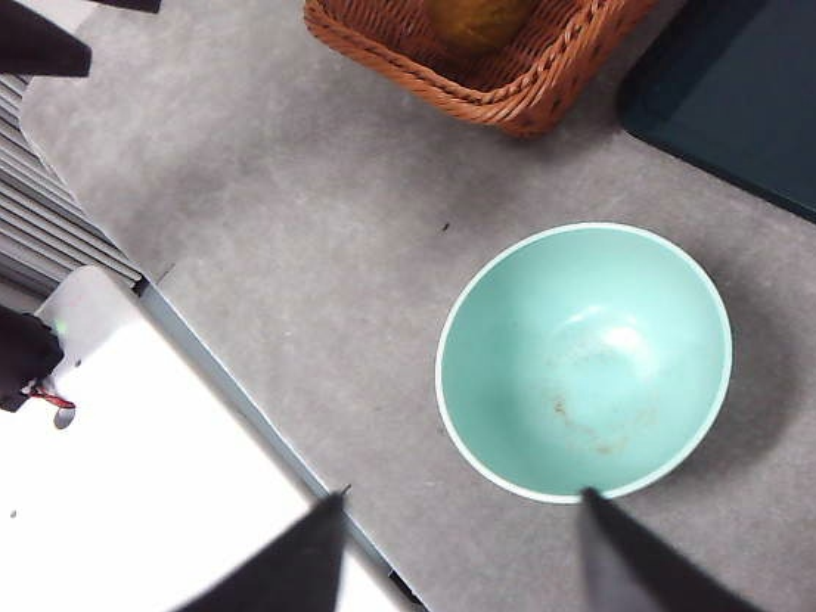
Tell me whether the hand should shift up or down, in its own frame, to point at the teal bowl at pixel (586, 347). down
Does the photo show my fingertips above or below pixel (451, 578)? above
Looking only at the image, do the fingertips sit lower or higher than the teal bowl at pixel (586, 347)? lower
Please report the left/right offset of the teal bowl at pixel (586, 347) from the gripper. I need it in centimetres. right: 6.2
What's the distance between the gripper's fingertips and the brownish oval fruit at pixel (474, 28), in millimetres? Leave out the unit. 332
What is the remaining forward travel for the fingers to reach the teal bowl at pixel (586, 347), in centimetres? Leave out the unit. 19.9
